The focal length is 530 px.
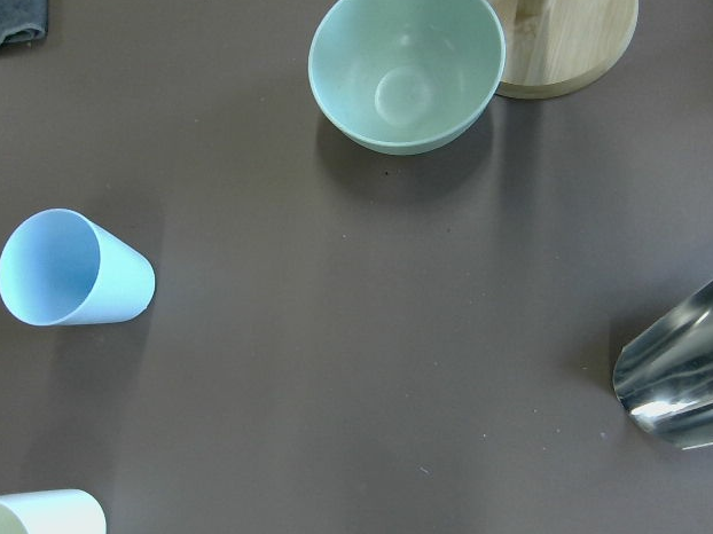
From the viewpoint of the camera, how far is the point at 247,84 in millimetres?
444

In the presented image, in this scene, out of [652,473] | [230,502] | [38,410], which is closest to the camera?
[652,473]

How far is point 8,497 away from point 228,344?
0.540 ft

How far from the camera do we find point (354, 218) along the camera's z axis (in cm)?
40.3

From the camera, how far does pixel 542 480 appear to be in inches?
13.48

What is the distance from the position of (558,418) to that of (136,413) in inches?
11.96

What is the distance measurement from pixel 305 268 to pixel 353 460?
5.57 inches

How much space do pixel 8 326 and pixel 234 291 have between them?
0.20 meters

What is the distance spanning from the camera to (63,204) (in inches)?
17.75

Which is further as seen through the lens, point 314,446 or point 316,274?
point 316,274

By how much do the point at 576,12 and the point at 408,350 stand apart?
281 millimetres

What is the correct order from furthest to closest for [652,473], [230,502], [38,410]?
[38,410] → [230,502] → [652,473]

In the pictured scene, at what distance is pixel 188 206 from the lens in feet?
1.41

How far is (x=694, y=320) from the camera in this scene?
319mm

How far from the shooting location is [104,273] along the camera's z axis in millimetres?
345

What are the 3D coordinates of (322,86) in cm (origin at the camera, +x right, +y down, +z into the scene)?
(-2.4, -12.9, 37.8)

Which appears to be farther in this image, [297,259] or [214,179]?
[214,179]

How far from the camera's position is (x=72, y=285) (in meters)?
0.41

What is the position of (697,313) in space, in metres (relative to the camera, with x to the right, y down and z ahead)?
(0.207, 0.028, 0.319)

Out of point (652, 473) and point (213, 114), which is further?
point (213, 114)

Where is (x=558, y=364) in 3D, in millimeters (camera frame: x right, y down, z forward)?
(136, 66, 355)

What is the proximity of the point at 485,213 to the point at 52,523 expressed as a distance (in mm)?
354

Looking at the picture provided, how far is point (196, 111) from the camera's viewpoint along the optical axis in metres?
0.45
